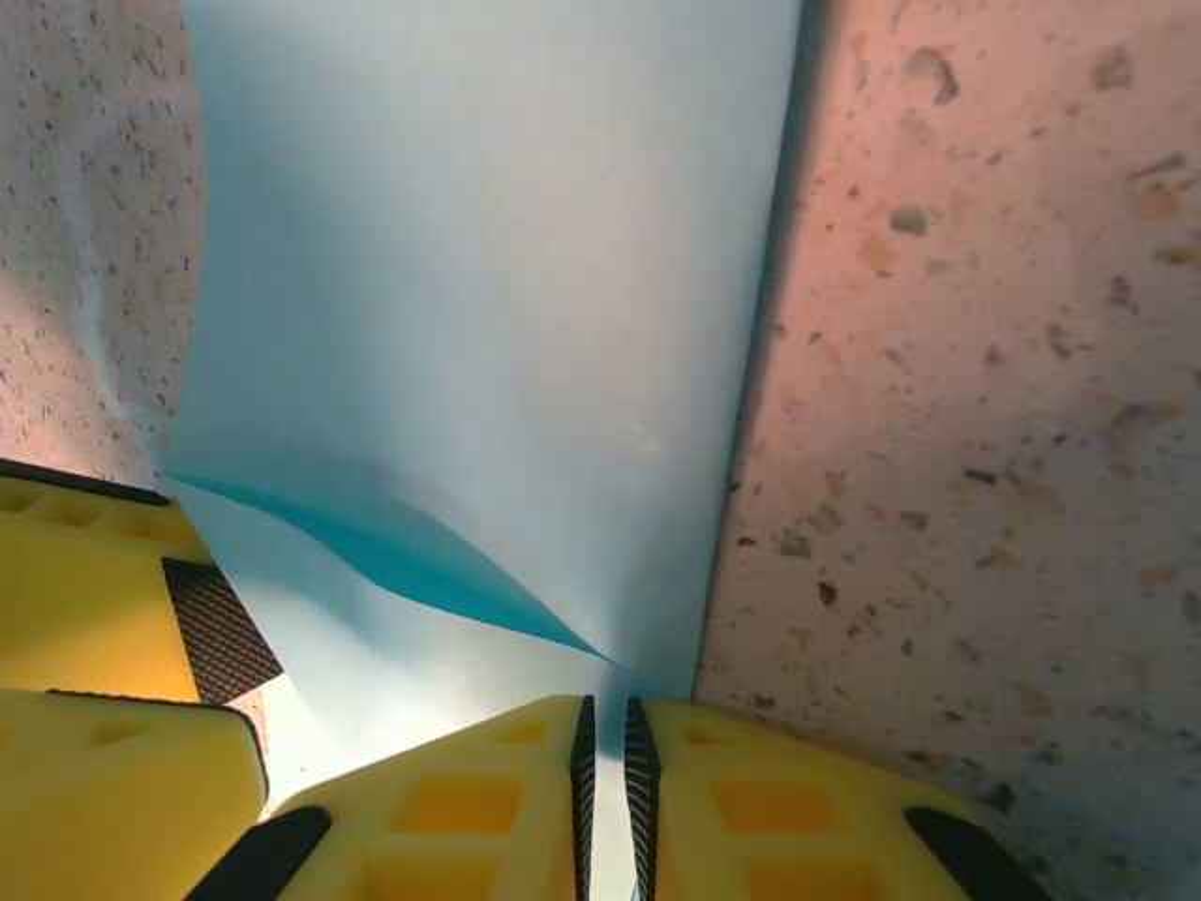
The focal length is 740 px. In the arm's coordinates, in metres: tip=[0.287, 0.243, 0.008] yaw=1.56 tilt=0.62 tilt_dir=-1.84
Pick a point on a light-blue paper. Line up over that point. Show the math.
Light-blue paper: pixel (490, 207)
Going straight down, the gripper lands at: (622, 722)
Offset right in the image ≈ -0.017 m
Offset up in the image ≈ 0.064 m
Image right, in the arm's axes = (cos(yaw), sin(yaw)) = (cos(1.56), sin(1.56)) = (0.011, 1.000)
Image up, in the arm's axes = (-sin(yaw), cos(yaw)) = (-1.000, 0.011)
Move = offset right × image right + offset up × image up = -0.017 × (0.011, 1.000) + 0.064 × (-1.000, 0.011) = (-0.064, -0.016) m
Goal = tip + move = (0.287, 0.243) + (-0.064, -0.016) = (0.223, 0.227) m
Length of the move = √((-0.064)² + (-0.016)²) = 0.066 m
Lined up before the move (within 0.02 m)? 0.066 ≥ 0.02, so no
